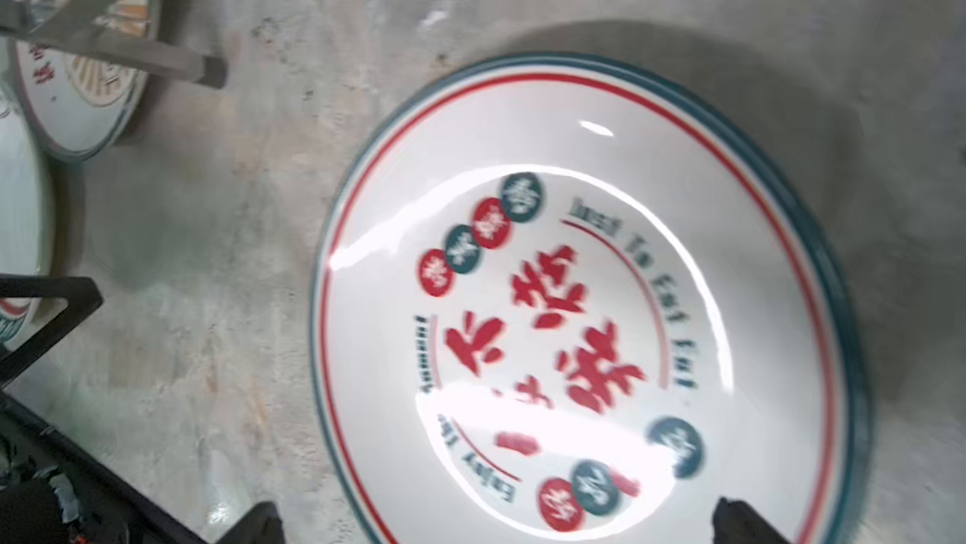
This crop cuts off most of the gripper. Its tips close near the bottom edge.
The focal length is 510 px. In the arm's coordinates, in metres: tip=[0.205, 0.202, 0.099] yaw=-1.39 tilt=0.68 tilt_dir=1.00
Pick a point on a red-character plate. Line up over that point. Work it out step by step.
Red-character plate: at (588, 359)
Where the gripper would land: (627, 391)
Offset right in the image ~ -0.014 m
Offset up in the image ~ 0.009 m
Image right, in the arm's axes = (cos(yaw), sin(yaw)) = (cos(-1.39), sin(-1.39)) = (0.180, -0.984)
Image up, in the arm's axes = (-sin(yaw), cos(yaw)) = (0.984, 0.180)
Move = offset right * image right + offset up * image up = -0.014 * (0.180, -0.984) + 0.009 * (0.984, 0.180) = (0.006, 0.015) m
Target = tip + move = (0.205, 0.202) + (0.006, 0.015) = (0.211, 0.217) m
Length of the move = sqrt(0.006**2 + 0.015**2) = 0.016 m
Lined up to begin with (within 0.02 m)? 0.016 < 0.02, so yes
